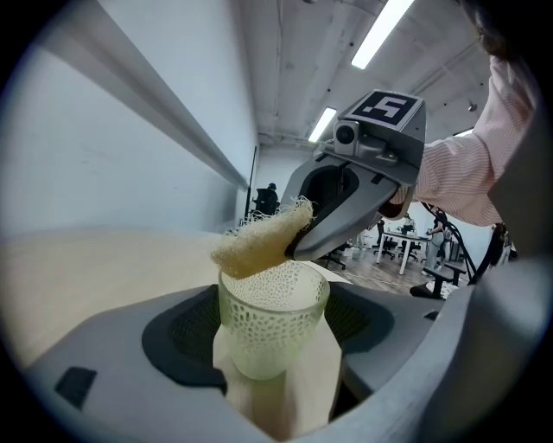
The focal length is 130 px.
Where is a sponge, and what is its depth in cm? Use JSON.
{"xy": [261, 241], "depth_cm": 7.7}
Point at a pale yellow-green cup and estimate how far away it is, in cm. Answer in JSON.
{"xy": [269, 320], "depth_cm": 5.2}
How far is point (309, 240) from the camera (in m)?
0.080
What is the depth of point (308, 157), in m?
3.773
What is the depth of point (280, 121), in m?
2.738
